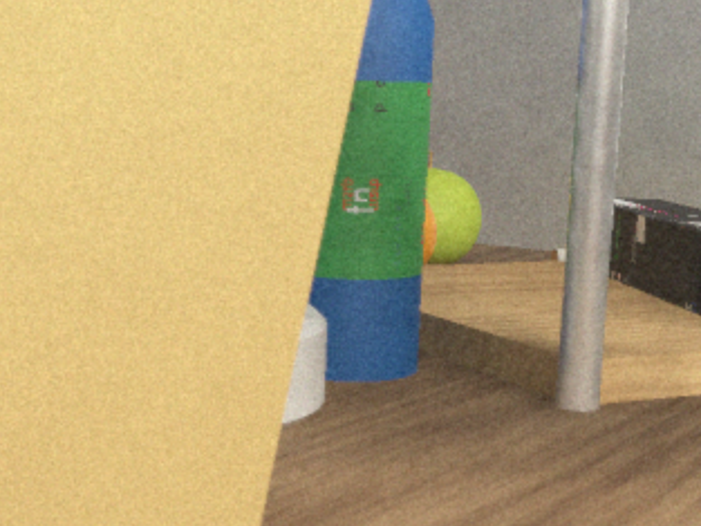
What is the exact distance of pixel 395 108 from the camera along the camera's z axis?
1.806ft

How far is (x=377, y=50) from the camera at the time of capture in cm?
54.4

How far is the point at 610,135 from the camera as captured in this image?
50.9 cm

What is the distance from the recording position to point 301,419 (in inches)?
19.15

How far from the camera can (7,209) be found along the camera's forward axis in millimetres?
242

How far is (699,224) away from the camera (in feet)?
2.176

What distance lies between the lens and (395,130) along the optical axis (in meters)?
0.552

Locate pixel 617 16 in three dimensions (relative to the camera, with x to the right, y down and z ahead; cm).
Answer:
(9.1, -8.4, 50.4)

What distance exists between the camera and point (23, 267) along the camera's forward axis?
24.8cm

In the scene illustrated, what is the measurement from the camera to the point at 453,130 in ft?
4.551

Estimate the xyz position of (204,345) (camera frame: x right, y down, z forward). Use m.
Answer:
(-0.028, 0.016, 0.280)
